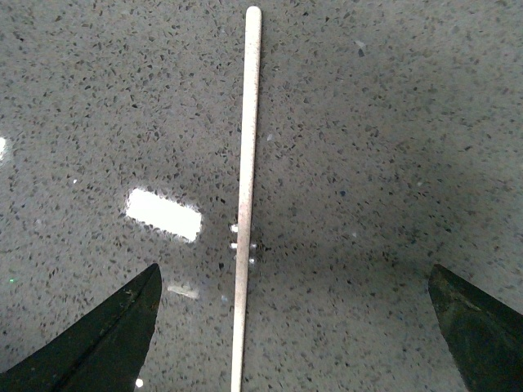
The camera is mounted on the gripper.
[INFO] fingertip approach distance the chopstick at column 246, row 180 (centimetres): 6.4
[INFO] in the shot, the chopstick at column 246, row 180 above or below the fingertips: above
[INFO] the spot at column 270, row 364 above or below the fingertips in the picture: below
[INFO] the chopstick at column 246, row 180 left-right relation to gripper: left
